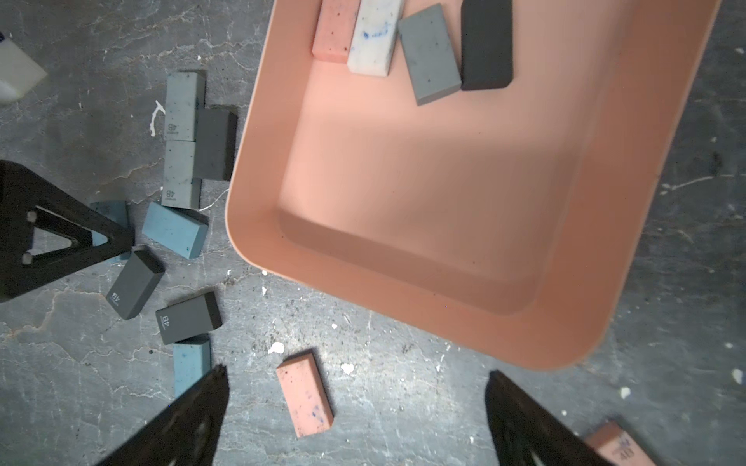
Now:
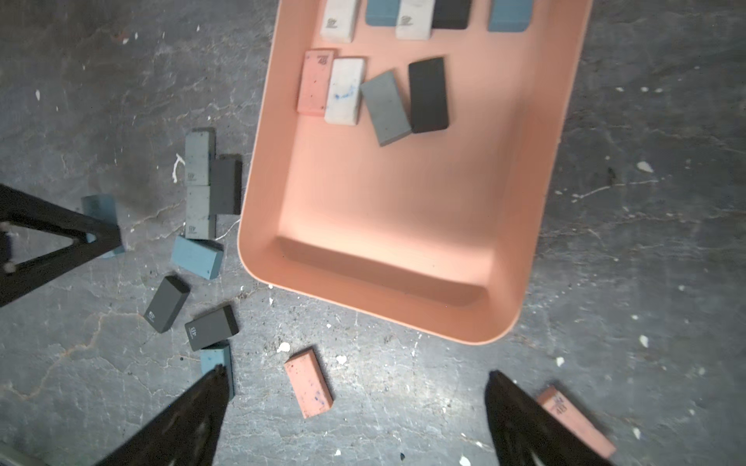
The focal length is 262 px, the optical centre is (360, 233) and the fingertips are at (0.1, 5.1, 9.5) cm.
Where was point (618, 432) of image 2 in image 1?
out of view
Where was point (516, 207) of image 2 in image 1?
[593, 194]
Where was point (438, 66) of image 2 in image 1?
[505, 1]
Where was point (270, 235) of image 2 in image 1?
[267, 208]
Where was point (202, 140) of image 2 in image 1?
[188, 83]
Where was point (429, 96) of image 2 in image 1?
[489, 39]
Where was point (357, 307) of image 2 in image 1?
[371, 307]
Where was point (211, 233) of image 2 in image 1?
[194, 202]
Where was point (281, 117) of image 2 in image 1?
[292, 55]
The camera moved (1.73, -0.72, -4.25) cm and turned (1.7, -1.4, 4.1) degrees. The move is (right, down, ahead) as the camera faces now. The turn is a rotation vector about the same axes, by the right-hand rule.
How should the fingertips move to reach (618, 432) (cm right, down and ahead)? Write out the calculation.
In image 1: out of view, so can't triangulate
Depth ≈ 17.7 cm
Right of the camera ≈ 17.6 cm
Down from the camera ≈ 12.5 cm
Offset = (right, down, depth) − fingertips = (17.6, 12.5, 17.7) − (0.1, 5.1, 9.5) = (17.5, 7.4, 8.2) cm
Is that point where the fingertips would close? no
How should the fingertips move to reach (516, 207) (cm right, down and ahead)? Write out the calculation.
In image 1: (593, 194)
Lens distortion: small
Corrected for the turn = (593, 194) rotated by (-1.7, 1.4, -4.1) degrees = (600, 184)
Parallax in x = 600 − 516 = 84 px
Pixels from centre = 600 − 360 = 240 px
Depth = (focal length × move right − pixels from centre × move ahead) ÷ parallax = (262 × 1.73 − 240 × (-4.25)) ÷ 84 = (453.26 − (-1020)) ÷ 84 = 1473.26 ÷ 84 = 17.5 cm
Right of the camera ≈ 10.5 cm
Down from the camera ≈ -1.6 cm
Offset = (right, down, depth) − fingertips = (10.5, -1.6, 17.5) − (0.1, 5.1, 9.5) = (10.4, -6.7, 8.0) cm
Is that point where the fingertips would close? no
